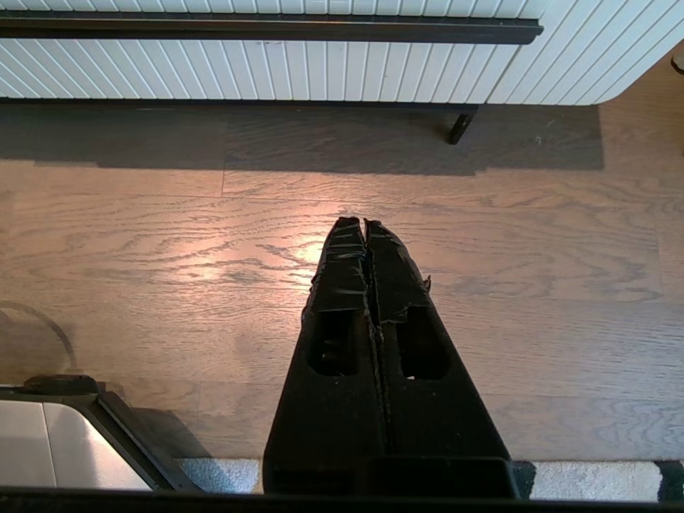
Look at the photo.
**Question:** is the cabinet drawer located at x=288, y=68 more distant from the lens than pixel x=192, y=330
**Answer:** no

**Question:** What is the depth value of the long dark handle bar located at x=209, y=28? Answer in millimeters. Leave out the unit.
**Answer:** 422

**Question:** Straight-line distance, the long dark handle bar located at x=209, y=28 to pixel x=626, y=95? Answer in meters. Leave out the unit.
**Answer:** 0.619

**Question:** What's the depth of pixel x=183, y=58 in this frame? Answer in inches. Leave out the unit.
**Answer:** 19.0

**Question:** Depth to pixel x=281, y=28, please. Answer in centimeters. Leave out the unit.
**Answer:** 42.2

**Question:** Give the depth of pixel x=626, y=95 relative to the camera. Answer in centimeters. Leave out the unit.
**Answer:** 70.5

